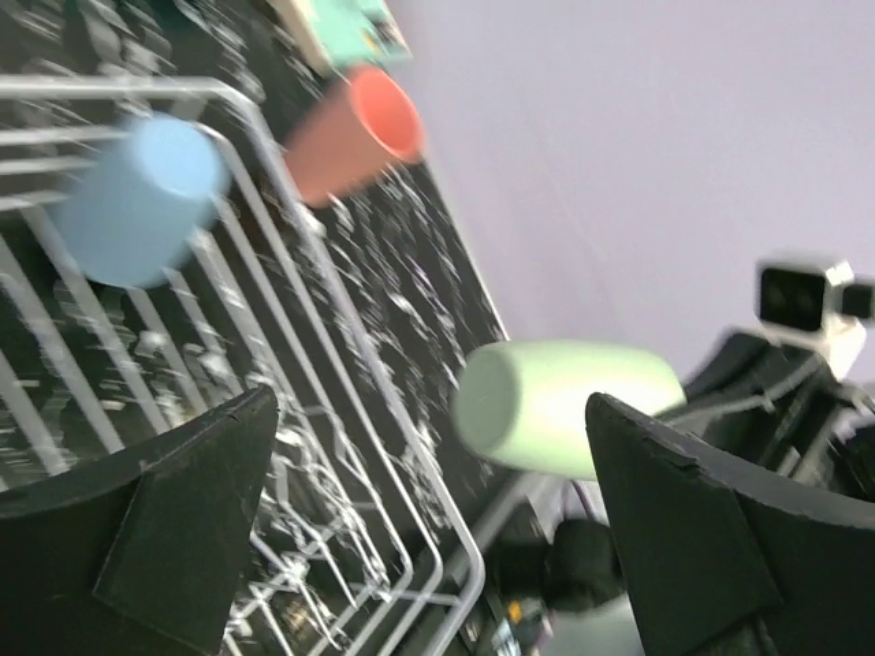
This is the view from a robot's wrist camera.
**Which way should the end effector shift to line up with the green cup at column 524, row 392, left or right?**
right

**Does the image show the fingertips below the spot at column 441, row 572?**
no

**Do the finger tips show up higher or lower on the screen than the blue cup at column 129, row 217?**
lower

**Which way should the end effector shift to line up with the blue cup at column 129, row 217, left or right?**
left

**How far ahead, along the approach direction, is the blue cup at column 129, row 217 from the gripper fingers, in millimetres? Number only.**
156

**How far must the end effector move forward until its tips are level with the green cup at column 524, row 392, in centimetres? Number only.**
5.1

